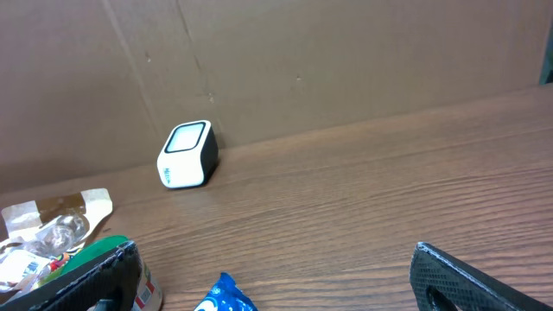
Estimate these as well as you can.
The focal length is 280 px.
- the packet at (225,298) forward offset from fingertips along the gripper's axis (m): 0.104
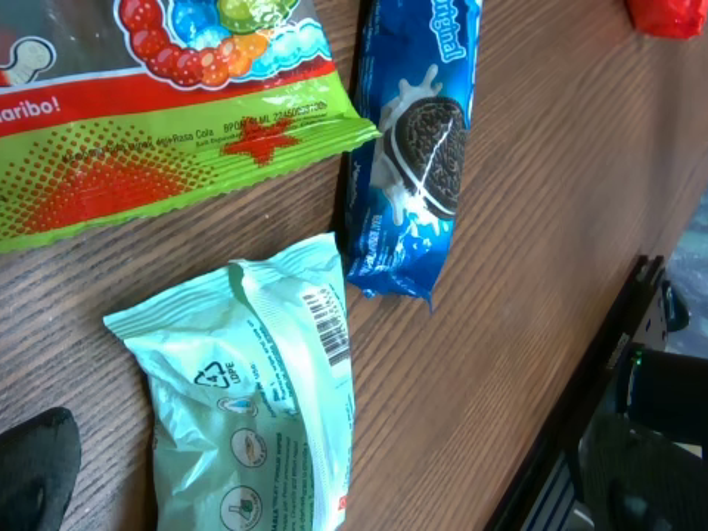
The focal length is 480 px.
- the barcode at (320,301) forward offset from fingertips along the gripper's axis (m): 0.064
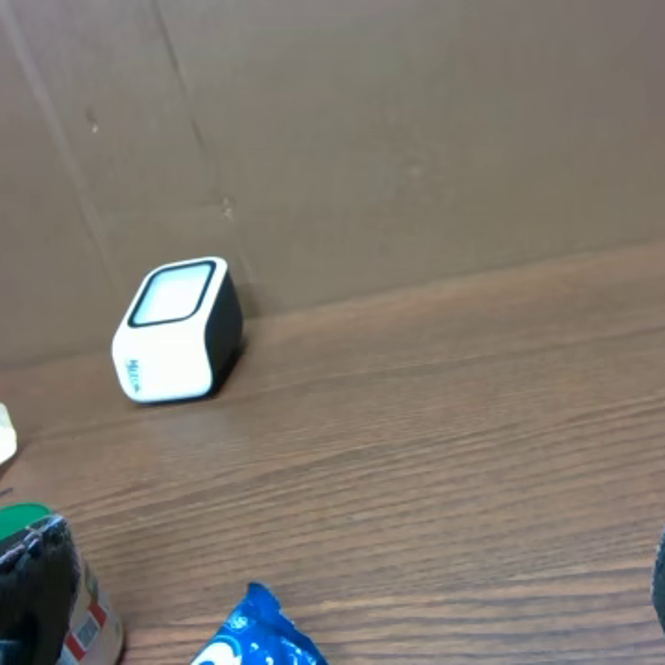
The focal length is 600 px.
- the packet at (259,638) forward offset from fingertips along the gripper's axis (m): 0.104
